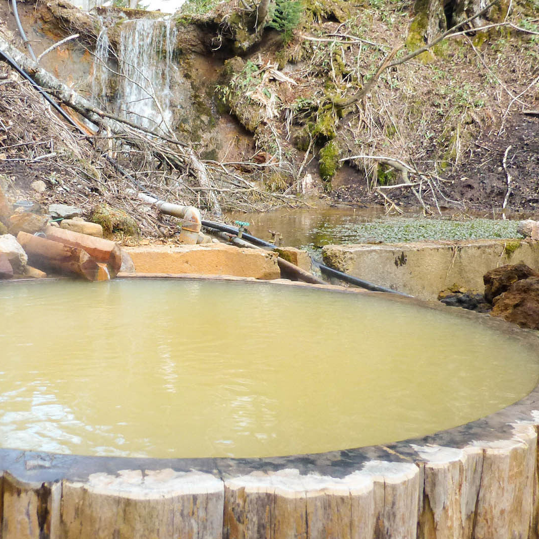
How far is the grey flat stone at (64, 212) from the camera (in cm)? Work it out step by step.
Endpoints: (48, 211), (83, 211)
Real size ~ 27.6 cm
Size in pixels = 83 - 48 = 35 px
Focal length ~ 590 px
Depth = focal length * real size / size in pixels = 590 * 27.6 / 35 = 465.3 cm
